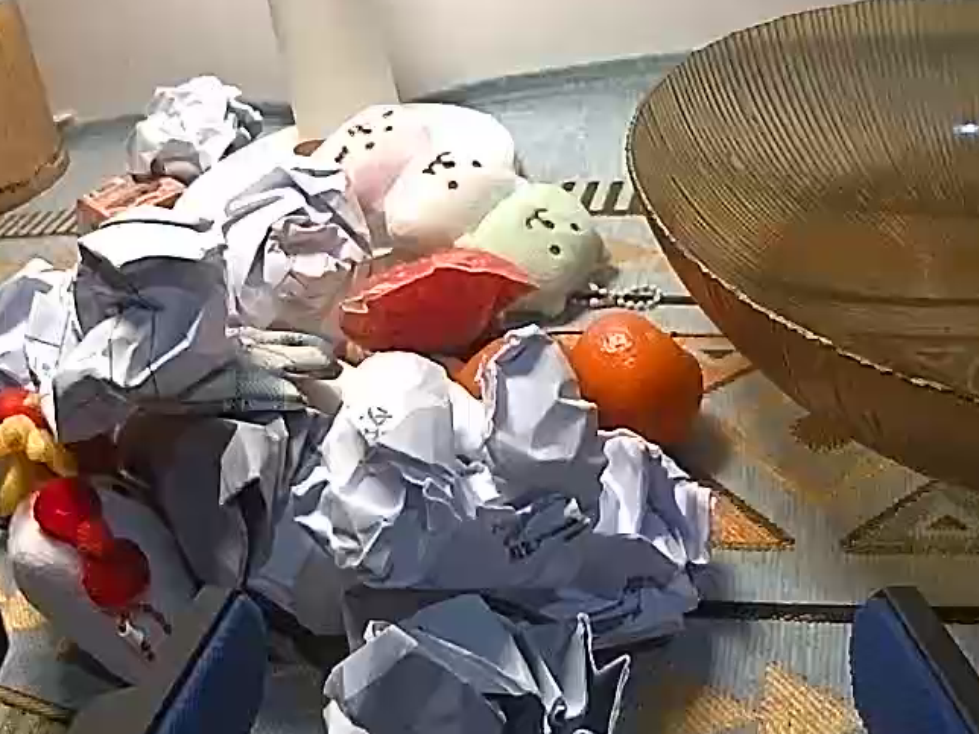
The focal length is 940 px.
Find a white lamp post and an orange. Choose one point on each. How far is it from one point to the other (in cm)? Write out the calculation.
White lamp post: pixel (324, 18), depth ≈ 37.8 cm
Orange: pixel (636, 376), depth ≈ 24.0 cm
Gap in the image plane ≈ 19.1 cm
Depth gap = 37.8 − 24.0 = 13.8 cm
Total distance = √(gap in the image plane² + depth gap²) = √(19.1² + 13.8²) = 23.6 cm
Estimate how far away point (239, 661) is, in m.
0.103
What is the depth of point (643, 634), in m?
0.190
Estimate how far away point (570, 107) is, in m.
0.457
